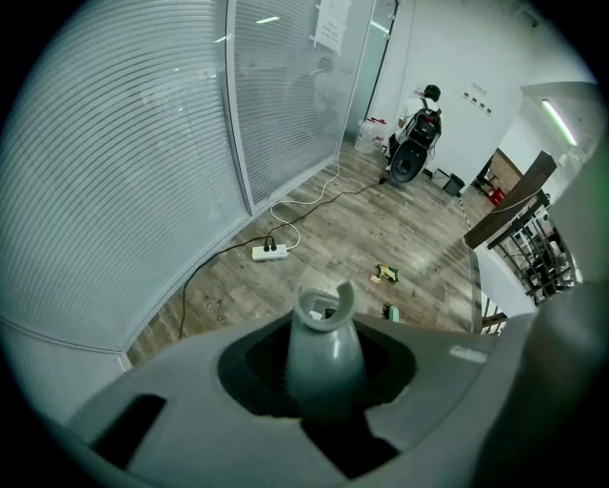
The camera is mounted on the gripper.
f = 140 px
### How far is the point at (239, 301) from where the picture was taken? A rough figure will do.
The point at (239, 301) sits about 73 cm away.

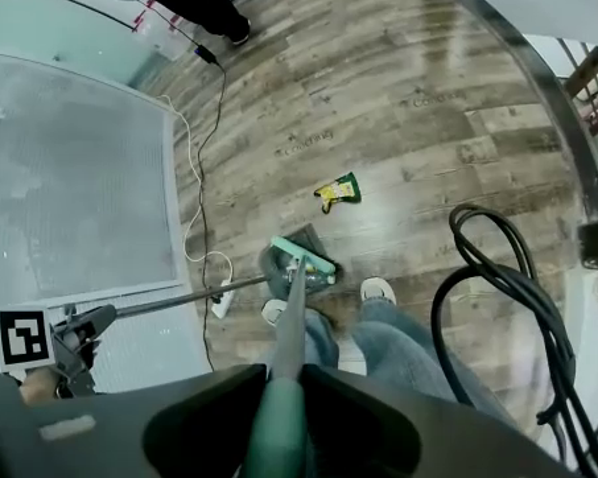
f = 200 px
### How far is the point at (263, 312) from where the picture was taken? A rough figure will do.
The point at (263, 312) sits about 90 cm away.

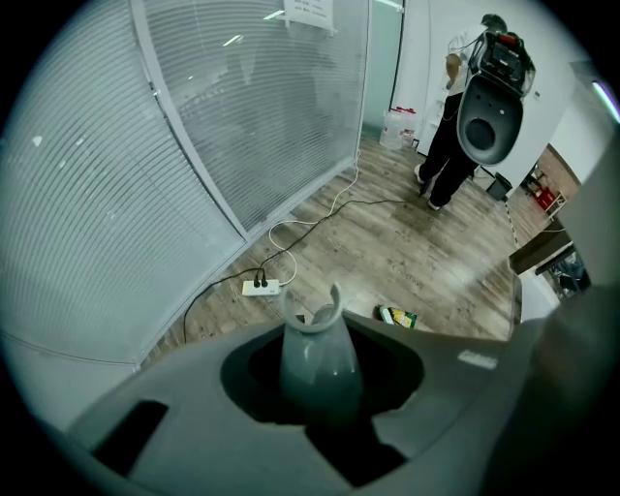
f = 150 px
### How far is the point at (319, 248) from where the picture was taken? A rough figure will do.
The point at (319, 248) sits about 94 cm away.

